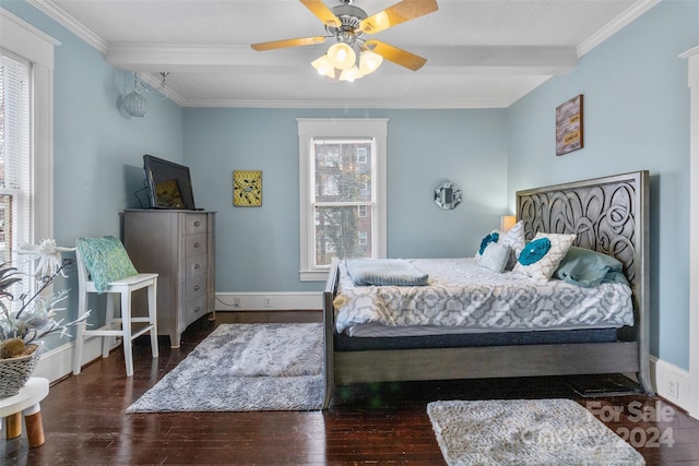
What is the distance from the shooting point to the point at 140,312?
10.6ft

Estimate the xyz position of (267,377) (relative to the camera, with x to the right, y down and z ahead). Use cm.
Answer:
(-60, 105, 255)

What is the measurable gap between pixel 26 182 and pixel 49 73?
770 millimetres

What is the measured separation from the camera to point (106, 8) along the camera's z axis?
2.42 metres

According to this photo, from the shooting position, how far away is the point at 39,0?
2297mm

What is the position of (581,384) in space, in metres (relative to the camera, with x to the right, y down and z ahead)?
(1.59, 1.04, 2.40)

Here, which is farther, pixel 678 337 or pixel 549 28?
pixel 549 28

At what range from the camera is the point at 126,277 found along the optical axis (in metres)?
2.82

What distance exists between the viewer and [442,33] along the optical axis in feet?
9.00

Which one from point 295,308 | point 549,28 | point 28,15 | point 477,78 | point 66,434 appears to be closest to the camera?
point 66,434

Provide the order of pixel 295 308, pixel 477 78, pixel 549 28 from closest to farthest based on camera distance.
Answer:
pixel 549 28
pixel 477 78
pixel 295 308

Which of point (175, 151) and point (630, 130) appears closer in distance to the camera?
point (630, 130)

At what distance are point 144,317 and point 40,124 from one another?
176 centimetres

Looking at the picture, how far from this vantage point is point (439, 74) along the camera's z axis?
315 centimetres

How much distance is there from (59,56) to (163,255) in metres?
1.67

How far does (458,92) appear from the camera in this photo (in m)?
4.01

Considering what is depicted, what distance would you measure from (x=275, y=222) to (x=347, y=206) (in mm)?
918

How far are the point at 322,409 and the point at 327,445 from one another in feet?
1.06

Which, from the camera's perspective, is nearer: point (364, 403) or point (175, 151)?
point (364, 403)

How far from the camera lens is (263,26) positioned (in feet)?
8.67

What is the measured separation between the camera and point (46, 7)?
7.73 feet

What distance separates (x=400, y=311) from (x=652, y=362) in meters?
1.74

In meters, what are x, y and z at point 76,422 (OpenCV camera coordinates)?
(-1.56, 1.09, 2.01)
